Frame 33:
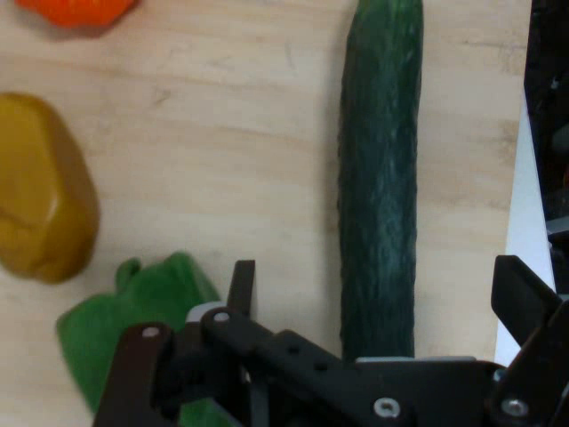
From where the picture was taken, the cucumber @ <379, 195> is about 9.5 inches away.
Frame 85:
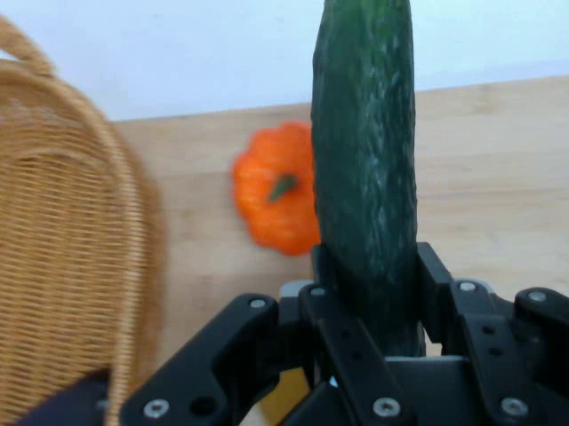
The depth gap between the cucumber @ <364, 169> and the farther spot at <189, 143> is 9.3 inches.
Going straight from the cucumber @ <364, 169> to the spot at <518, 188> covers 7.8 inches.
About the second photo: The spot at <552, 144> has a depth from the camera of 12.7 inches.
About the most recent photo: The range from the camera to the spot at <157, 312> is 13.9 inches.
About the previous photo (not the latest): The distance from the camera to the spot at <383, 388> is 3.9 inches.
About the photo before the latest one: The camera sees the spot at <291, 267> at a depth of 10.8 inches.
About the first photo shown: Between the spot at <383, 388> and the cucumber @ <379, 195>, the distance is 5.9 inches.
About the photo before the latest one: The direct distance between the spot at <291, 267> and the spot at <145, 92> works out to 4.9 inches.
